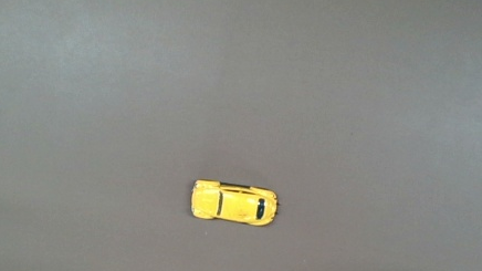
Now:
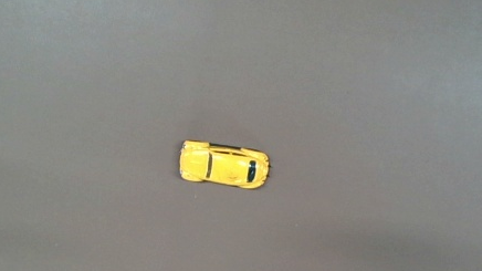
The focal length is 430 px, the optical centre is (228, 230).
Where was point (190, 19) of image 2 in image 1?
[202, 68]
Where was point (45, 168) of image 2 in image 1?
[64, 206]
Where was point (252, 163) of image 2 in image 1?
[261, 201]
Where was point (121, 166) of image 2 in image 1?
[135, 204]
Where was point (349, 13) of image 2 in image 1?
[351, 62]
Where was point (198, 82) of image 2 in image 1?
[209, 125]
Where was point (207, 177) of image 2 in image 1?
[217, 214]
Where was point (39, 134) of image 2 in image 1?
[59, 174]
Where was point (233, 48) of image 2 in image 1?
[242, 94]
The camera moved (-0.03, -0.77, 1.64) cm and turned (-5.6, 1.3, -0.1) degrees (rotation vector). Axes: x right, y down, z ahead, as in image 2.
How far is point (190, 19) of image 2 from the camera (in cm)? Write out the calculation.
In image 1: (202, 68)
Lens distortion: small
Corrected for the turn = (202, 68) rotated by (5.6, -1.3, 0.1) degrees = (191, 18)
Shift in x = 191 - 190 = 1 px, too small to triangulate
Depth by eye: about 47.9 cm
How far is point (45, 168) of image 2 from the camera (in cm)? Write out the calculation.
In image 1: (64, 206)
Lens distortion: small
Corrected for the turn = (64, 206) rotated by (5.6, -1.3, 0.1) degrees = (51, 163)
Shift in x = 51 - 45 = 6 px, too small to triangulate
Depth by eye: about 53.5 cm
